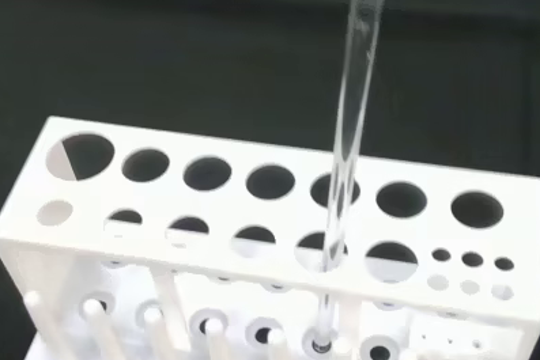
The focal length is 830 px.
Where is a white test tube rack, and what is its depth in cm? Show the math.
Pixel: (125, 258)
Edges: (3, 263), (539, 331)
Apparent size = sqrt((539 - 3)**2 + (331 - 263)**2) = 540 px
Real size ~ 22.7 cm
Depth = focal length * real size / apparent size = 830 * 22.7 / 540 = 34.9 cm
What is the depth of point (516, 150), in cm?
48.2
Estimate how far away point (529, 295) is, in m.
0.321
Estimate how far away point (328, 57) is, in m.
0.535
